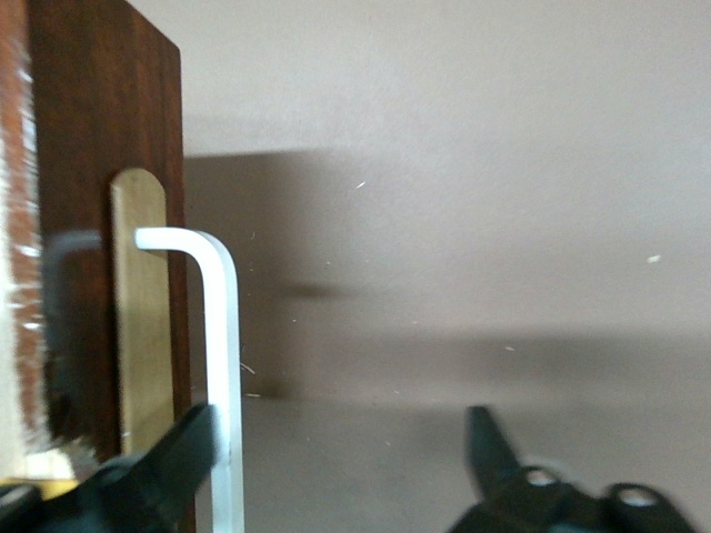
Is the surface at (x=517, y=500) nearer to the camera than the surface at (x=496, y=298), or the other way round? surface at (x=517, y=500)
the surface at (x=394, y=468) vs the surface at (x=67, y=384), which is further away surface at (x=394, y=468)
From the viewpoint of this shot, is the surface at (x=554, y=429) under 0.4 m away? Yep
Please tell me the depth of the surface at (x=424, y=278) as seen from the camera. Report lengths in meters. Roughly is fine. 0.28
